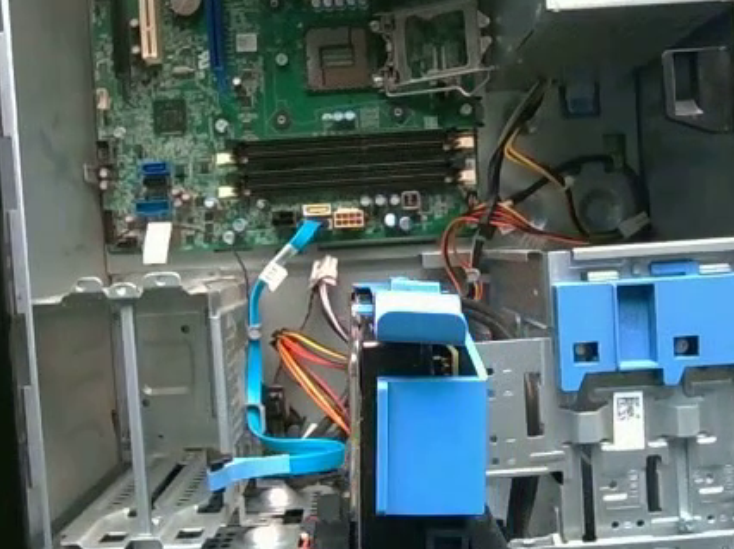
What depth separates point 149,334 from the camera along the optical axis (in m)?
0.454

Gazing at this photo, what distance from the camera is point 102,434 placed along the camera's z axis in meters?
0.416

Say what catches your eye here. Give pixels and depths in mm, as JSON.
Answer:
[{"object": "disk", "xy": [428, 422], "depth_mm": 123}, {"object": "blue bracket", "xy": [652, 333], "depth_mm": 290}]

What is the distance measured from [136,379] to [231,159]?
167 mm

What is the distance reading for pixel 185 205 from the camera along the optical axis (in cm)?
43.5

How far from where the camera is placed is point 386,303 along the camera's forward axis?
5.14 inches

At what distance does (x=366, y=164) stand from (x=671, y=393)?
224 mm

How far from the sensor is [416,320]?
126 millimetres

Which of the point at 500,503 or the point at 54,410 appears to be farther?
the point at 54,410

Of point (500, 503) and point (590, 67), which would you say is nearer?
point (500, 503)

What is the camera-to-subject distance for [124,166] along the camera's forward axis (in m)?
0.434

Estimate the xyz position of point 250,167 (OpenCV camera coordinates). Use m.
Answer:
(-0.074, -0.068, 0.430)

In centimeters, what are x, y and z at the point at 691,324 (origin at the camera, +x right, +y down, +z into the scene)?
(13.7, 2.1, 28.8)

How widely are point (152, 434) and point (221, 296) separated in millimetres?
166

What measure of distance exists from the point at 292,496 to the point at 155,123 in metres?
0.247

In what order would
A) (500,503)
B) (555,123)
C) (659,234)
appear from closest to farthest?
(500,503) → (659,234) → (555,123)

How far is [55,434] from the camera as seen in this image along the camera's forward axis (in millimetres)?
349

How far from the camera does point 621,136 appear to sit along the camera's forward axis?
444 mm
